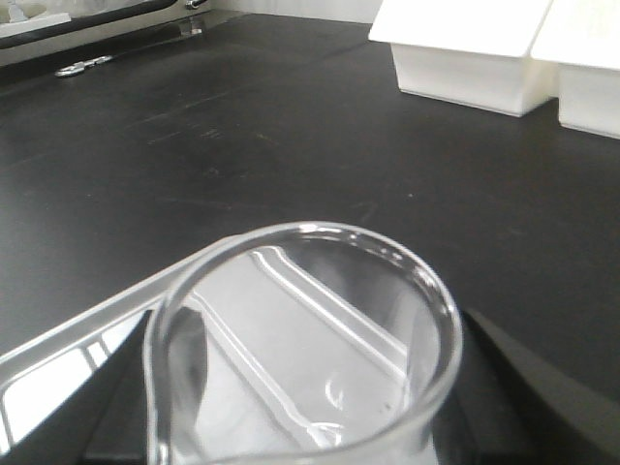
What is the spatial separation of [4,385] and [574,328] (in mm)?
238

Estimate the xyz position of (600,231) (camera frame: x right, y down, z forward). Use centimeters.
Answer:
(14.9, 0.7, 24.8)

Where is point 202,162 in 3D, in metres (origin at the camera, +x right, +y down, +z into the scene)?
(-0.089, -0.046, 0.398)

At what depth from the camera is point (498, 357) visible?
90mm

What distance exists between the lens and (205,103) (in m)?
0.54

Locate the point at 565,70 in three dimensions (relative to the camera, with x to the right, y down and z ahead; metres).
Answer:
(0.167, -0.097, 0.317)

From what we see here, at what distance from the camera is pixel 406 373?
114mm

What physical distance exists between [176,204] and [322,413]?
0.21 metres

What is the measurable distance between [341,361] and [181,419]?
0.07 meters

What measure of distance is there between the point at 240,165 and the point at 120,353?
0.30 metres

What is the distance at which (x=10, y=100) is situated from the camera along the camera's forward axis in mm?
669

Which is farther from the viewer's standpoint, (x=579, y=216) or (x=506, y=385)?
(x=579, y=216)

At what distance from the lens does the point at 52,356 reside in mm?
217

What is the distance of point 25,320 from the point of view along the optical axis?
0.25m

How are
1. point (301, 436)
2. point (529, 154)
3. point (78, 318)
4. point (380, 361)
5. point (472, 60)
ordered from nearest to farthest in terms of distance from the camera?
point (380, 361)
point (301, 436)
point (78, 318)
point (529, 154)
point (472, 60)

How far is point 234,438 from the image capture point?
0.18 meters

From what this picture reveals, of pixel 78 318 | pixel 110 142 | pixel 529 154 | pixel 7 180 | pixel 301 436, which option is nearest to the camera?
pixel 301 436

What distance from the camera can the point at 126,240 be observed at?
30.6 centimetres

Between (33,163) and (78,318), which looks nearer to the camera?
(78,318)

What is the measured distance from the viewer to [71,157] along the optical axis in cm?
44.9

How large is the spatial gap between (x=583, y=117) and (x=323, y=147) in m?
0.19

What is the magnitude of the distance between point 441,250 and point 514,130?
0.528 feet

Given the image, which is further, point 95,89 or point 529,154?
point 95,89
